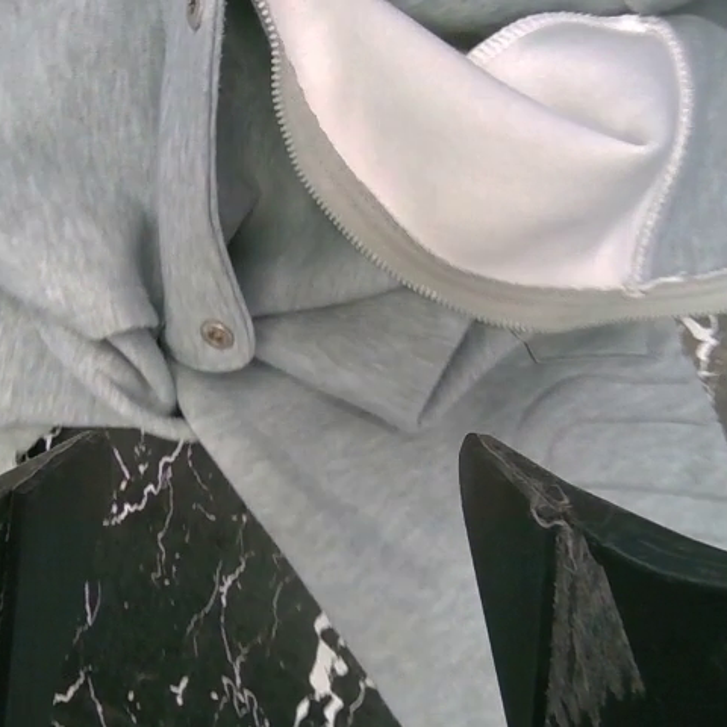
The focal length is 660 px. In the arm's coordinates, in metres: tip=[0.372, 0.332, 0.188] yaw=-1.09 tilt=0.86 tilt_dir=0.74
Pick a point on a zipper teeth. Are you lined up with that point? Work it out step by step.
Zipper teeth: at (423, 291)
Where the gripper would land, going straight down: (375, 399)
Error right in the image: about 0.021 m
Error up in the image: about 0.042 m
Image right, in the arm's axes = (cos(yaw), sin(yaw)) = (cos(-1.09), sin(-1.09)) = (0.462, -0.887)
Image up, in the arm's axes = (-sin(yaw), cos(yaw)) = (0.887, 0.462)
Move = error right * image right + error up * image up = 0.021 * (0.462, -0.887) + 0.042 * (0.887, 0.462) = (0.047, 0.001) m
Goal = tip + move = (0.372, 0.332) + (0.047, 0.001) = (0.419, 0.333) m
Distance to move = sqrt(0.047^2 + 0.001^2) = 0.047 m
Lined up (within 0.02 m)? 0.047 >= 0.02, so no
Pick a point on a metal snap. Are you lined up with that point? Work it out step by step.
Metal snap: at (217, 336)
Where the gripper would land, going straight down: (375, 399)
Error right in the image: about -0.060 m
Error up in the image: about 0.026 m
Image right, in the arm's axes = (cos(yaw), sin(yaw)) = (cos(-1.09), sin(-1.09)) = (0.462, -0.887)
Image up, in the arm's axes = (-sin(yaw), cos(yaw)) = (0.887, 0.462)
Move = error right * image right + error up * image up = -0.060 * (0.462, -0.887) + 0.026 * (0.887, 0.462) = (-0.005, 0.065) m
Goal = tip + move = (0.372, 0.332) + (-0.005, 0.065) = (0.367, 0.397) m
Distance to move = sqrt((-0.005)^2 + 0.065^2) = 0.065 m
Lined up (within 0.02 m)? 0.065 >= 0.02, so no
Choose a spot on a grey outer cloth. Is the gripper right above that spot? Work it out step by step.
Grey outer cloth: at (43, 208)
Where the gripper would land, going straight down: (375, 399)
Error right in the image: about -0.119 m
Error up in the image: about 0.075 m
Image right, in the arm's axes = (cos(yaw), sin(yaw)) = (cos(-1.09), sin(-1.09)) = (0.462, -0.887)
Image up, in the arm's axes = (-sin(yaw), cos(yaw)) = (0.887, 0.462)
Move = error right * image right + error up * image up = -0.119 * (0.462, -0.887) + 0.075 * (0.887, 0.462) = (0.012, 0.140) m
Goal = tip + move = (0.372, 0.332) + (0.012, 0.140) = (0.384, 0.472) m
Distance to move = sqrt(0.012^2 + 0.140^2) = 0.141 m
Lined up (within 0.02 m)? 0.141 >= 0.02, so no
